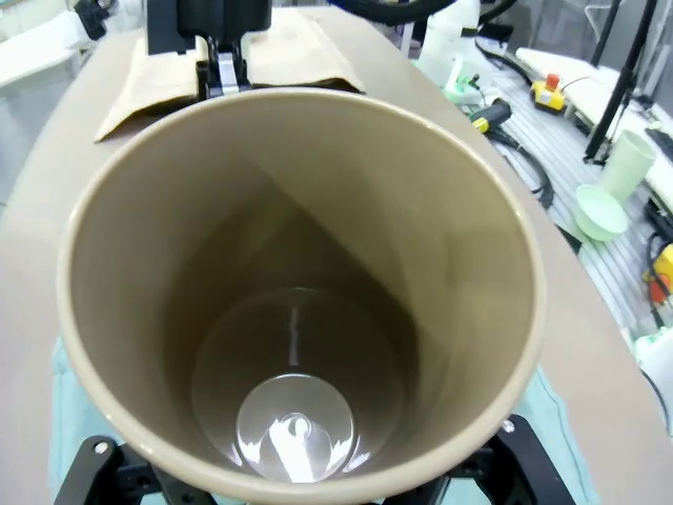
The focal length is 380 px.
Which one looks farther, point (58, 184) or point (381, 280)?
point (58, 184)

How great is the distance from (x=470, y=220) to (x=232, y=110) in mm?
79

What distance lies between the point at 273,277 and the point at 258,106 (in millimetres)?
75

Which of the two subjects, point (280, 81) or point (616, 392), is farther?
point (280, 81)

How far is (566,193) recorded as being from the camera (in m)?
0.625

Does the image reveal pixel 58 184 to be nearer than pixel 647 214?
Yes

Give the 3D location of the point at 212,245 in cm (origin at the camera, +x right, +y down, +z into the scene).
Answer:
(-4.2, -0.6, 13.6)

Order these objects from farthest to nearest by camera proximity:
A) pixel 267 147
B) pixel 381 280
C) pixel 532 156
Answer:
pixel 532 156 → pixel 381 280 → pixel 267 147

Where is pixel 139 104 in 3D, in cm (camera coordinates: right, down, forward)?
(-23.8, -19.7, 41.3)

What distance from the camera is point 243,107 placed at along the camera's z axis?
0.361 feet

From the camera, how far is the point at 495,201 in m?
0.098

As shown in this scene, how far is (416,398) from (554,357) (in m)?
0.193

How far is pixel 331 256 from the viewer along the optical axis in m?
0.154

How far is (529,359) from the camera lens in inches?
2.80

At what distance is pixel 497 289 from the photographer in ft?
0.322

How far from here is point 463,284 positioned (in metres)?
0.115

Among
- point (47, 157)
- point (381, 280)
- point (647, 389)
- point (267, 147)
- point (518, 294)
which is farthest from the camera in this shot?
point (47, 157)

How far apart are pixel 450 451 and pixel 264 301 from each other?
0.119 meters

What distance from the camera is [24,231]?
0.309 metres

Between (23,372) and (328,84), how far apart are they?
19.15 inches

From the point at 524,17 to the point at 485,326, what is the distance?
13.263 ft

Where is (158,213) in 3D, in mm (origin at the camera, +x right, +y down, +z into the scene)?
(-52, -15, 109)

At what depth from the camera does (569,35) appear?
2.680 meters
